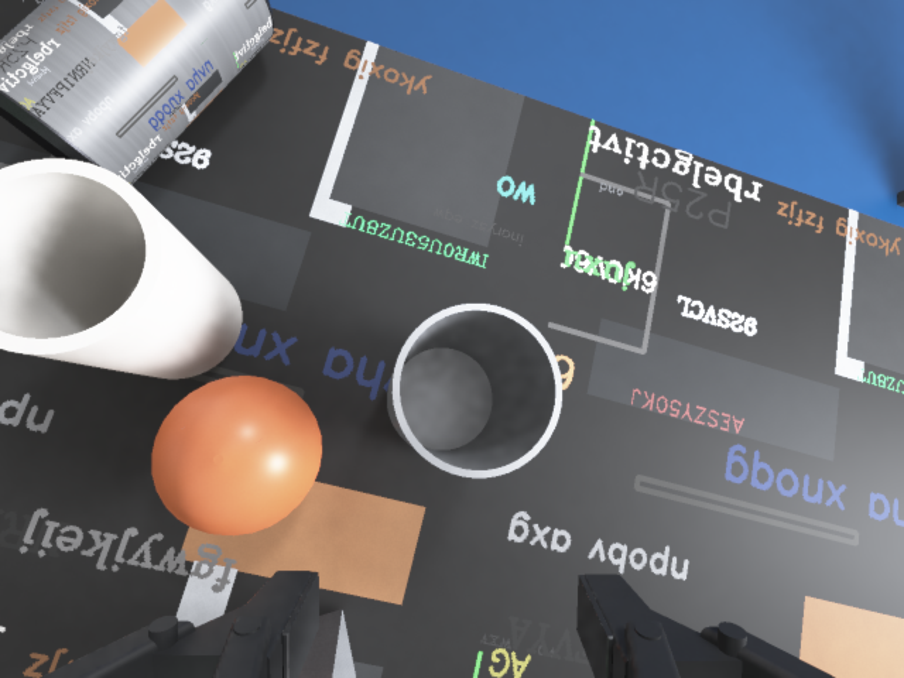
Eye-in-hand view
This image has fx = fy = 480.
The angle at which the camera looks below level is 77°.
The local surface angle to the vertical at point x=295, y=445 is 39°.
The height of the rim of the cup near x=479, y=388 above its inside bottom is 3.4in.
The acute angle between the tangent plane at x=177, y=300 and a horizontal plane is 90°.
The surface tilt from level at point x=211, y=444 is 10°.
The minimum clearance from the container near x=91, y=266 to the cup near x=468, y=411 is 3.1in.
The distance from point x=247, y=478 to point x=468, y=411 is 4.5in.
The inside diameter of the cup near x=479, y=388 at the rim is 2.2in.
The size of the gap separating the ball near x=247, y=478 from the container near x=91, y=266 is 0.5in.
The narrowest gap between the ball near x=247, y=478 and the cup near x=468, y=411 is 1.3in.
